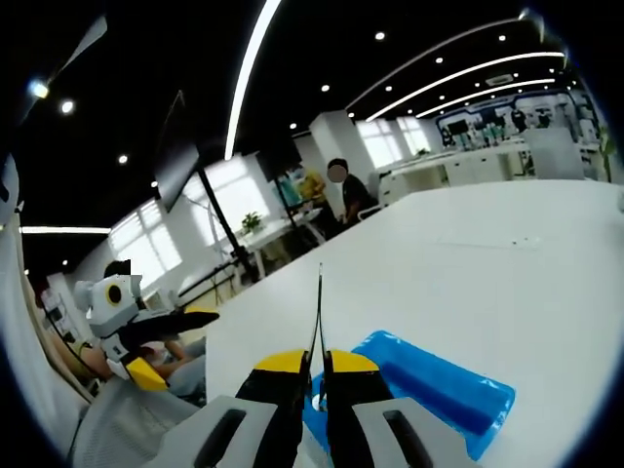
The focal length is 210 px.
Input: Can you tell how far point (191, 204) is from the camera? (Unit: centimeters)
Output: I'd say 358.8 centimeters.
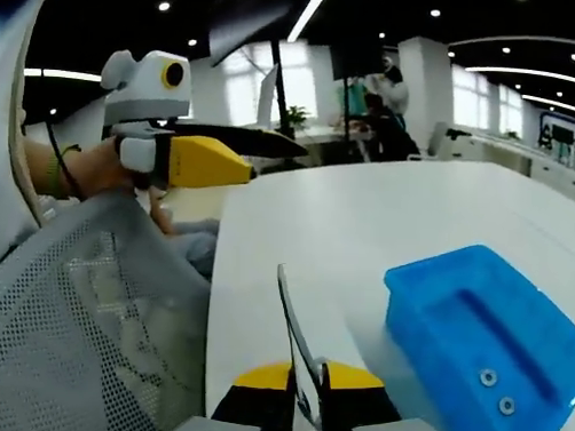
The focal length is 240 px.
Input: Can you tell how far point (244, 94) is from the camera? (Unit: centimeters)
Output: I'd say 373.3 centimeters.
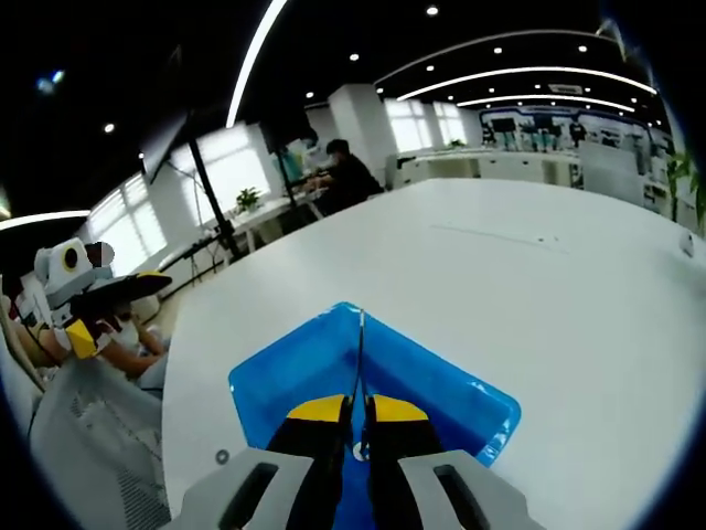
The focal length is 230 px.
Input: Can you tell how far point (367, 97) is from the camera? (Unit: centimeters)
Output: I'd say 306.1 centimeters.
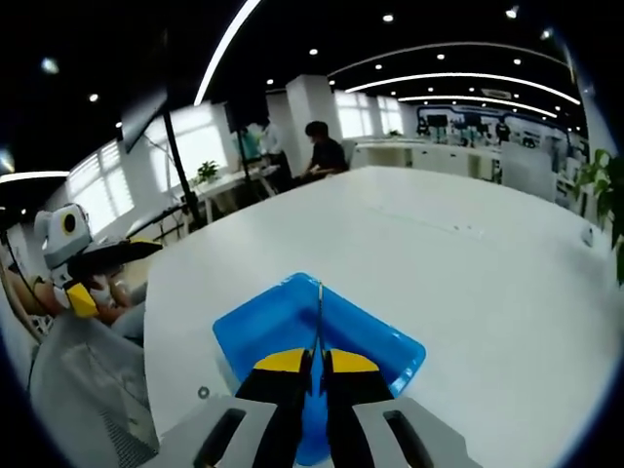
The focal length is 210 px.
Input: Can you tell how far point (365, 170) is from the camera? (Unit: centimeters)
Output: I'd say 102.6 centimeters.
